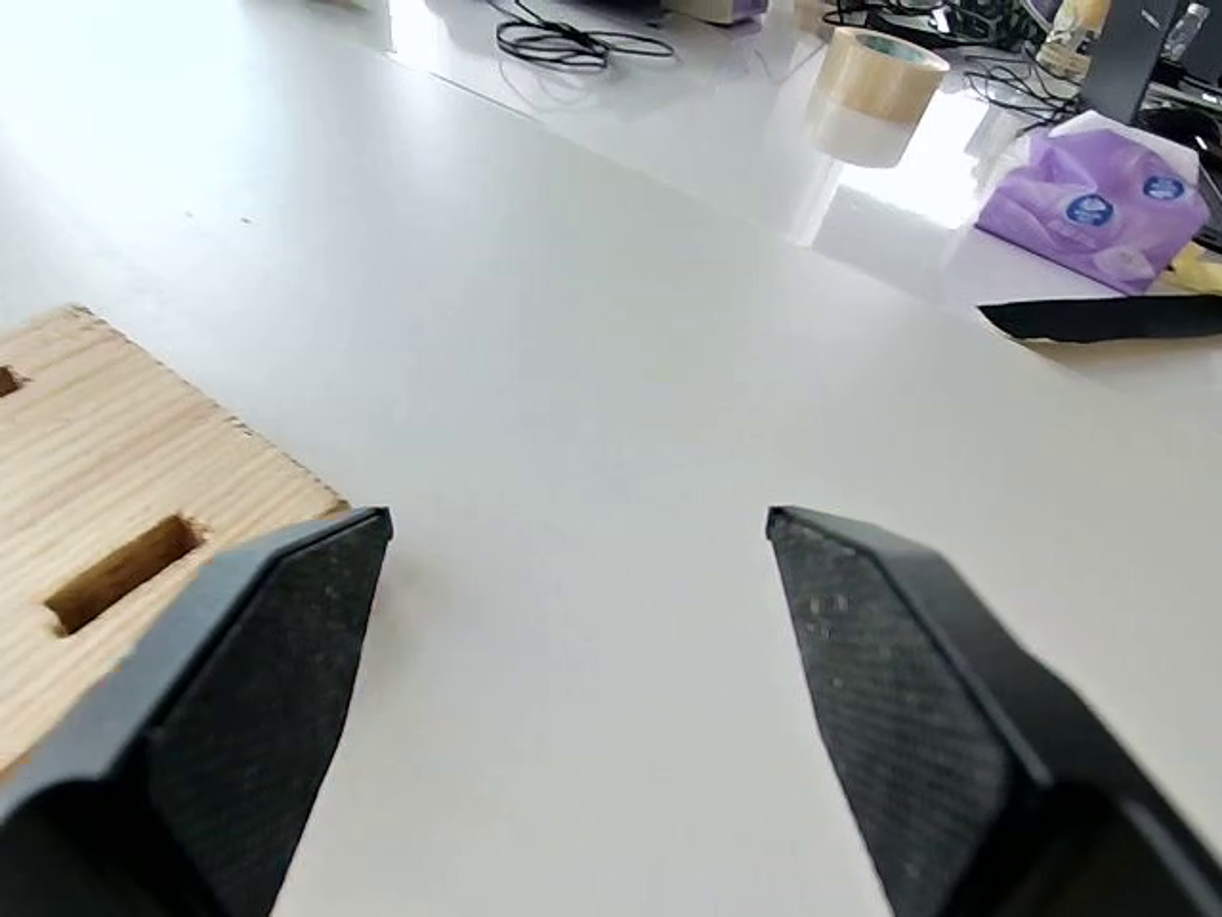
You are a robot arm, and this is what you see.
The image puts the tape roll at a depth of 0.525 m.
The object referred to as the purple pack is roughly 0.125 m long.
